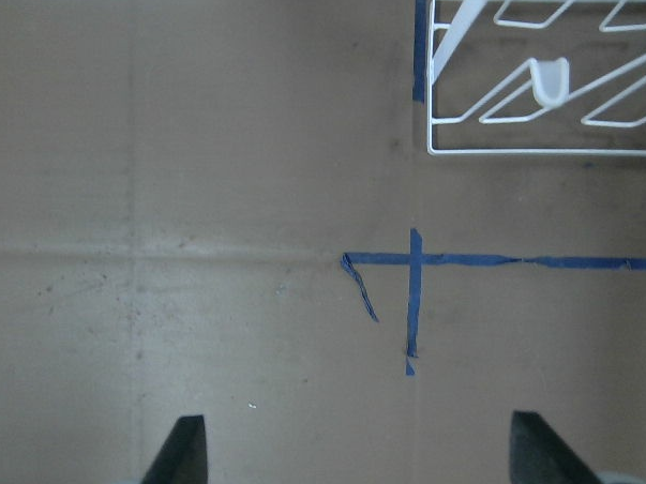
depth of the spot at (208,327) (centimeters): 44.4
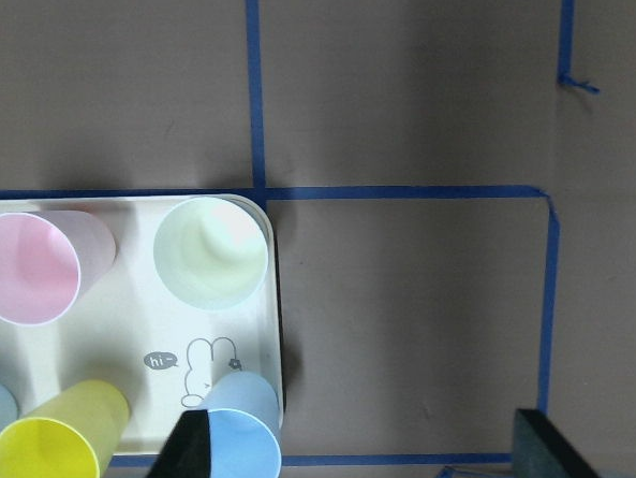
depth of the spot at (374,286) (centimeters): 41.5
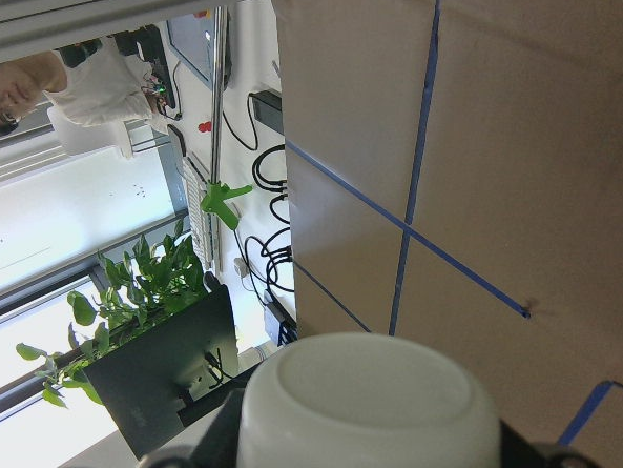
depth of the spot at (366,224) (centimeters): 62.0
